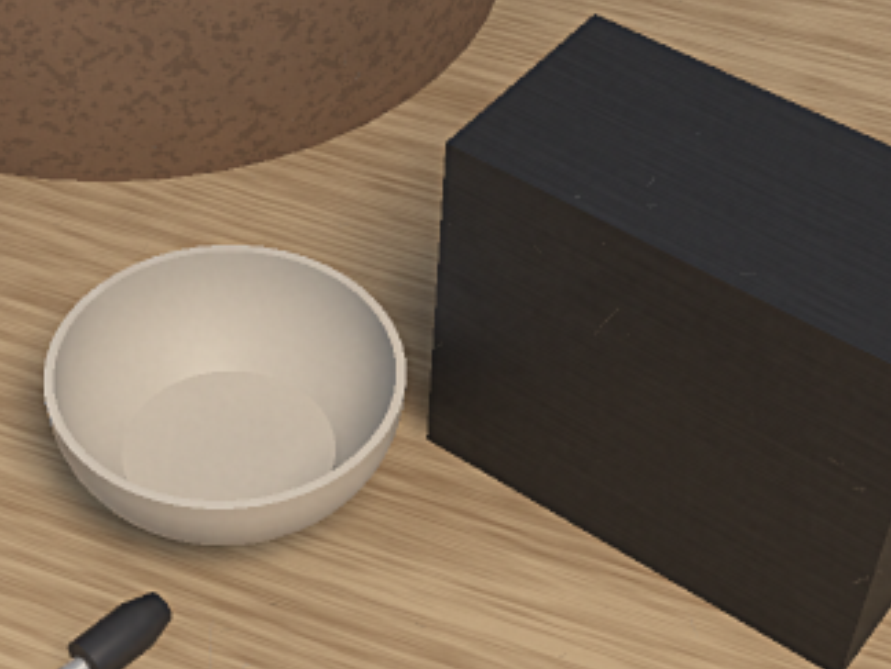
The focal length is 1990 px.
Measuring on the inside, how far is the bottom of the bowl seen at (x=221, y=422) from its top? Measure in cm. 3
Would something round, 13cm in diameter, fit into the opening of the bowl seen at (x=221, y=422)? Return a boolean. false
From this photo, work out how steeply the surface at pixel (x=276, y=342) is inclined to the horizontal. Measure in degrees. 49
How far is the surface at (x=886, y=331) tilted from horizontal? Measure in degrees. 0
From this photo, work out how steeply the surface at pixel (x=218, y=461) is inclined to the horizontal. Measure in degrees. 0
